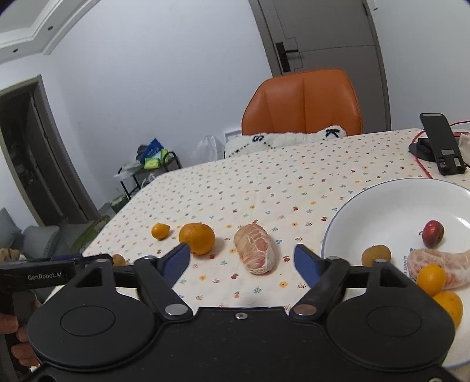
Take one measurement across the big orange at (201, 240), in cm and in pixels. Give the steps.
Actual size ~ 4.3 cm
Edge pixels: (184, 224), (211, 250)
Size in pixels = sqrt((211 - 184)**2 + (250 - 224)**2) = 37 px
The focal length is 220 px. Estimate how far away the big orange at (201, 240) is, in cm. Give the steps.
Depth = focal length * actual size / size in pixels = 220 * 4.3 / 37 = 25.6 cm
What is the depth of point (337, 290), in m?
0.067
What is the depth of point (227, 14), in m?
1.242
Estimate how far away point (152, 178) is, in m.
1.858
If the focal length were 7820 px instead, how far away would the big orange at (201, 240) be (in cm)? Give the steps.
Depth = focal length * actual size / size in pixels = 7820 * 4.3 / 37 = 908.8 cm
